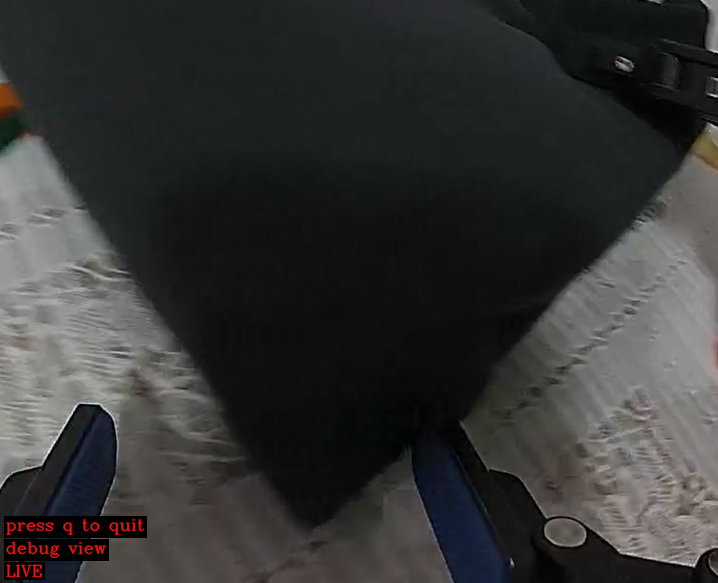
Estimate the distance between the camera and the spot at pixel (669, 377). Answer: Around 0.203 m.
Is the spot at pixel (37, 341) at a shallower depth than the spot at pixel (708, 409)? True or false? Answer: True.
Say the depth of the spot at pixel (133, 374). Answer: Around 0.137 m.
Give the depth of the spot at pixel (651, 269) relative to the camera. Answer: Around 0.238 m.
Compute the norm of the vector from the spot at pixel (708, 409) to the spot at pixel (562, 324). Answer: Around 0.075 m.
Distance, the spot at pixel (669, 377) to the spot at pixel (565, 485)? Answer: Around 0.075 m.
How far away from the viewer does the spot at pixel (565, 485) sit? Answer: Around 0.162 m.
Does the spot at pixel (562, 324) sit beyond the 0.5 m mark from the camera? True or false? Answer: False.
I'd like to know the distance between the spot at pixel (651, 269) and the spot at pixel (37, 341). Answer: Around 0.236 m.
